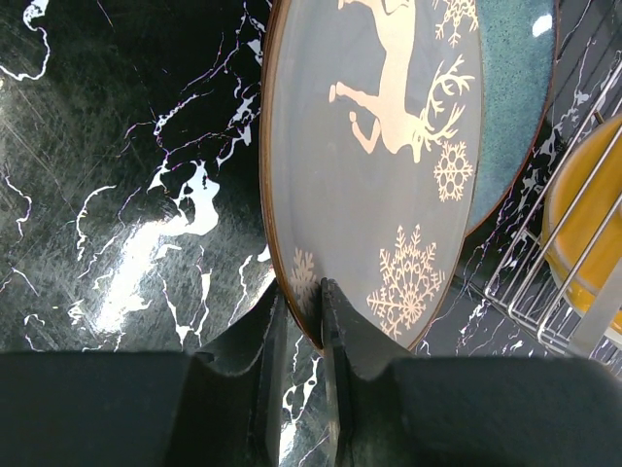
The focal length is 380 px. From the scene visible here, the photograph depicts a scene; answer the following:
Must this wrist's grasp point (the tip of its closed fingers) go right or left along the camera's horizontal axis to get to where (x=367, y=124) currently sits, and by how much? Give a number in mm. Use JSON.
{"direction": "right", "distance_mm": 23}

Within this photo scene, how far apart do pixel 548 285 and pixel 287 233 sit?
40.5cm

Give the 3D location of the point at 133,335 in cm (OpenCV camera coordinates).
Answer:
(-9.8, 5.4, 20.7)

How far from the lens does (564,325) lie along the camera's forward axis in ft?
1.558

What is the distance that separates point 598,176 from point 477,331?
0.180 meters

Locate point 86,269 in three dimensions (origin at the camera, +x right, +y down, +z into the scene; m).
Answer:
(-0.110, 0.016, 0.183)

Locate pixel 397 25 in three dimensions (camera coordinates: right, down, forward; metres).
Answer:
(0.032, -0.080, 0.142)

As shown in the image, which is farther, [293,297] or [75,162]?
[75,162]

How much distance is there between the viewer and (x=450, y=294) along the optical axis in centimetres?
33.5

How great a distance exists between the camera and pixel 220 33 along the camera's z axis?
17.5 cm

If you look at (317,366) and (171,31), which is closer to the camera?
(171,31)

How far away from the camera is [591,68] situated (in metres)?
0.320

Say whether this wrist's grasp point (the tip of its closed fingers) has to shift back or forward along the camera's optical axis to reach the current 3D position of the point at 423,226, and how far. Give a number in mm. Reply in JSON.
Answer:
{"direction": "forward", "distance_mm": 40}

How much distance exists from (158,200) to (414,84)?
13.2cm

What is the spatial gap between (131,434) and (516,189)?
0.360 metres

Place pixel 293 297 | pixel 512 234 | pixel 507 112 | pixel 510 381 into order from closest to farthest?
pixel 510 381, pixel 293 297, pixel 507 112, pixel 512 234

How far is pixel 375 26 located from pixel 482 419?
0.136 metres

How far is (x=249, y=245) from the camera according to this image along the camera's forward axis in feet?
0.728

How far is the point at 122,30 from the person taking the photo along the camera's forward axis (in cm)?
15.7

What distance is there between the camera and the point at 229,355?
0.242ft

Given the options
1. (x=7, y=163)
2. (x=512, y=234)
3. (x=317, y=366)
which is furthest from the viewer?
(x=512, y=234)

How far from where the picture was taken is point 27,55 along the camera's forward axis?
5.74 inches

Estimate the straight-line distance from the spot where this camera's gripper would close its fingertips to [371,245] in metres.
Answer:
0.036

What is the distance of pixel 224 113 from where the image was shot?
0.189 meters

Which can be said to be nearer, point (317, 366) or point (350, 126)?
point (350, 126)

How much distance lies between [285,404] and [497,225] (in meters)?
0.234

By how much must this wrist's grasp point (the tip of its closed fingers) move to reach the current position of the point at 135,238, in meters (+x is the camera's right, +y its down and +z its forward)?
(-0.087, -0.018, 0.040)
